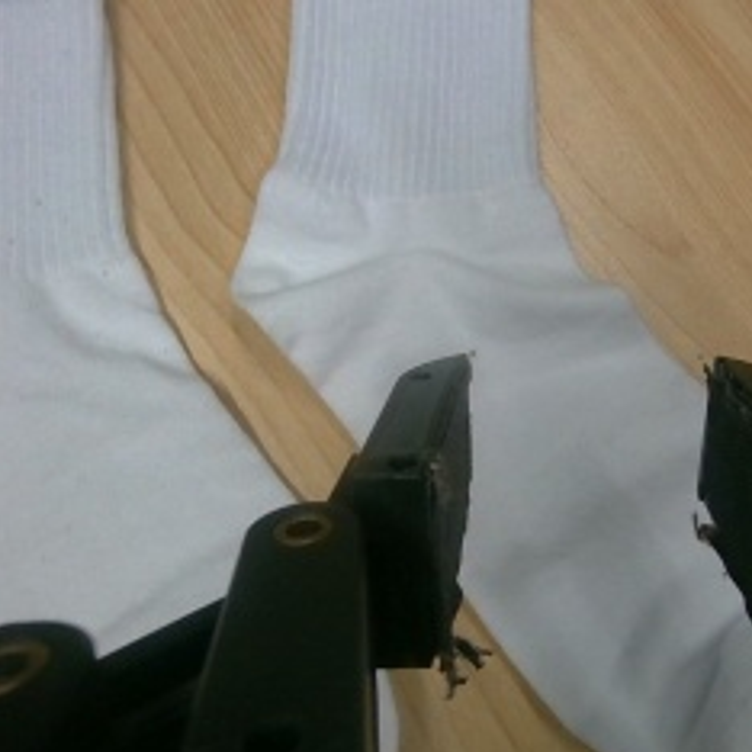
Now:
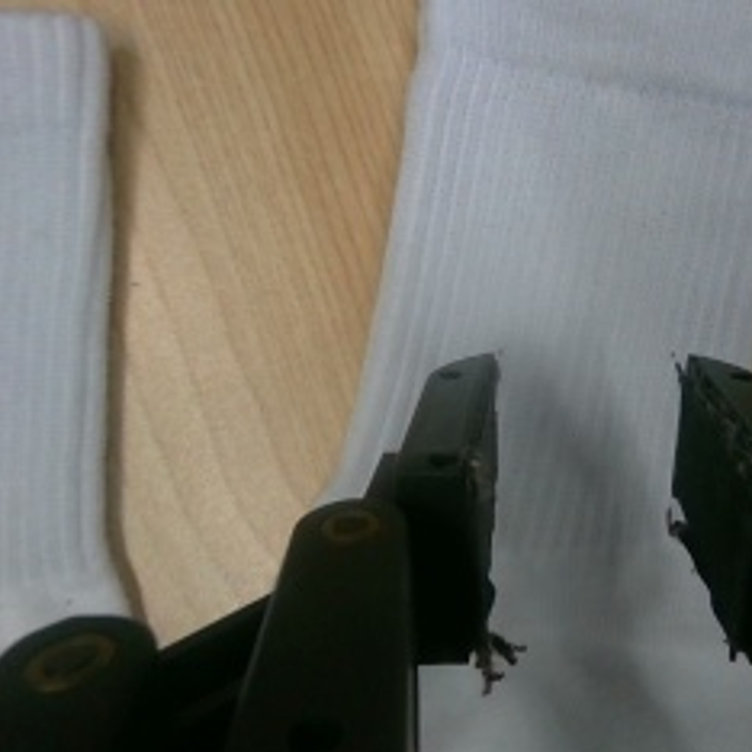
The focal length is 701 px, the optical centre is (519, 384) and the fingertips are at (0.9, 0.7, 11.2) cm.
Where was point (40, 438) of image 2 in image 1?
[76, 174]
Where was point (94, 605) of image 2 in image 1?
[122, 273]
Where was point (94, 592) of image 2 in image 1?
[122, 265]
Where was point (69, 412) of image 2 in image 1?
[94, 156]
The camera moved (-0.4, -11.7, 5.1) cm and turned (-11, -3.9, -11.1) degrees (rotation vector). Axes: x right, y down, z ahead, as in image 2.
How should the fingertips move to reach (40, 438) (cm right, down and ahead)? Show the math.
In image 1: (76, 174)
Lens distortion: small
Without the rotation = (76, 174) rotated by (11, 3.9, 11.1) degrees = (167, -55)
Disparity in y = -55 − 438 = -493 px
Pixels from centre = -55 − 384 = -439 px
Depth = (focal length × move down − pixels from centre × move ahead) ÷ disparity = (701 × (-11.7) − (-439) × 5.1) ÷ (-493) = (-8201.7 − (-2238.9)) ÷ (-493) = -5962.8 ÷ (-493) = 12.1 cm
Right of the camera = (x − centre x) × depth ÷ focal length = (40 − 519) × 12.1 ÷ 701 = -8.3 cm
Down from the camera = (y − centre y) × depth ÷ focal length = (438 − 384) × 12.1 ÷ 701 = 0.9 cm
From the fingertips = (right, down, depth) − fingertips = (-8.3, 0.9, 12.1) − (0.9, 0.7, 11.2) = (-9.2, 0.2, 0.9) cm
Is that point where the fingertips would close? no
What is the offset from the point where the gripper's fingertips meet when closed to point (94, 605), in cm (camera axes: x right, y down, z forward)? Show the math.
In image 1: (122, 273)
Lens distortion: small
Without the rotation = (122, 273) rotated by (11, 3.9, 11.1) degrees = (203, 63)
Disparity in y = 63 − 605 = -542 px
Pixels from centre = 63 − 384 = -321 px
Depth = (focal length × move down − pixels from centre × move ahead) ÷ disparity = (701 × (-11.7) − (-321) × 5.1) ÷ (-542) = (-8201.7 − (-1637.1)) ÷ (-542) = -6564.6 ÷ (-542) = 12.1 cm
Right of the camera = (x − centre x) × depth ÷ focal length = (94 − 519) × 12.1 ÷ 701 = -7.3 cm
Down from the camera = (y − centre y) × depth ÷ focal length = (605 − 384) × 12.1 ÷ 701 = 3.8 cm
From the fingertips = (right, down, depth) − fingertips = (-7.3, 3.8, 12.1) − (0.9, 0.7, 11.2) = (-8.2, 3.1, 0.9) cm
Is that point where the fingertips would close? no
